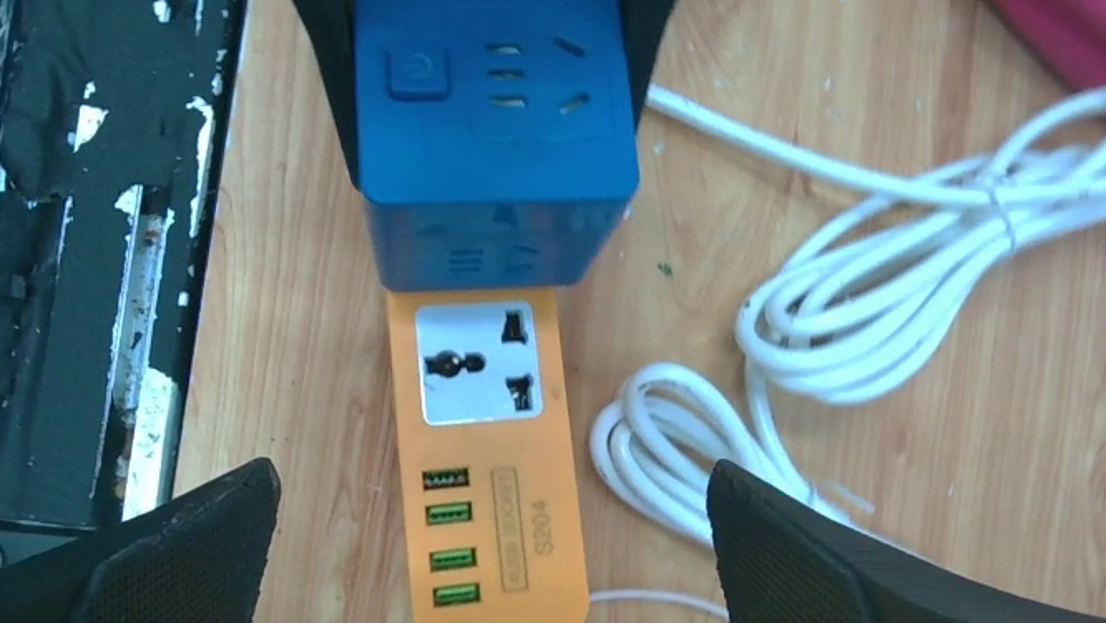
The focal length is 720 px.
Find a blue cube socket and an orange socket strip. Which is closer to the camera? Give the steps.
Blue cube socket: pixel (497, 138), depth ~ 15.0 cm
Orange socket strip: pixel (497, 572), depth ~ 19.5 cm
Depths: 15.0 < 19.5
Answer: blue cube socket
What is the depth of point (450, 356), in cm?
20.0
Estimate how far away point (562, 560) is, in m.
0.198
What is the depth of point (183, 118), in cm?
22.9
